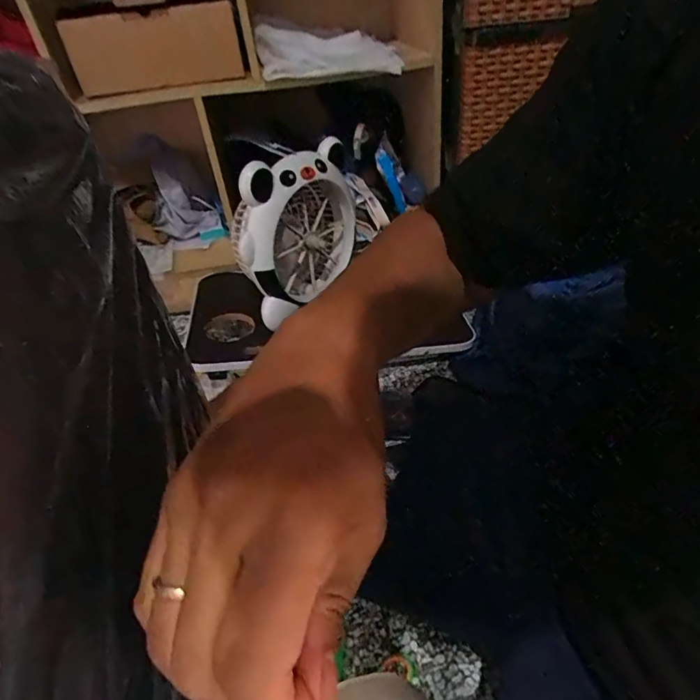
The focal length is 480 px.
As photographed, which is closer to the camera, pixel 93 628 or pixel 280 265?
pixel 93 628

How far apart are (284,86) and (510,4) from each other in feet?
1.070

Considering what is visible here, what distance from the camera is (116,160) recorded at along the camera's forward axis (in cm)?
85.1

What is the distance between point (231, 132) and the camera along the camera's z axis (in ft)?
2.553

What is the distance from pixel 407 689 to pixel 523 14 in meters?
0.738

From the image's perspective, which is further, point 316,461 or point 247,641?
point 316,461

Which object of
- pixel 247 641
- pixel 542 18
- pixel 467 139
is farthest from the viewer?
pixel 467 139

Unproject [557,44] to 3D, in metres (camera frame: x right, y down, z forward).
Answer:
(0.274, -0.403, 0.637)

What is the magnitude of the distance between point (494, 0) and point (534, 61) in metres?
0.093

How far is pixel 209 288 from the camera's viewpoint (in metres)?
0.877

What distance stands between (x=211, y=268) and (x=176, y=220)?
13.5 centimetres

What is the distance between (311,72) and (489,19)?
281 mm

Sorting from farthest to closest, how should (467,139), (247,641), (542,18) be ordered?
(467,139) → (542,18) → (247,641)

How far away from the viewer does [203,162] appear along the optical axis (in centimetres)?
105.3

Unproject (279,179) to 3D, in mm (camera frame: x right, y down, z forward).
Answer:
(-96, -233, 660)

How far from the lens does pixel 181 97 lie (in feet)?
2.556

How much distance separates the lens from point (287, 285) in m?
0.750

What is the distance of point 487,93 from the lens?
26.42 inches

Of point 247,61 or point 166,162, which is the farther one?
point 166,162

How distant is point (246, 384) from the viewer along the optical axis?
20.2cm

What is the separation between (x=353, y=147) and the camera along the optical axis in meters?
0.908

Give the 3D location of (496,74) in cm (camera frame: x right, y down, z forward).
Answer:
(20.0, -37.5, 65.7)

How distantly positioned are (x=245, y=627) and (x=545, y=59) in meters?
0.751
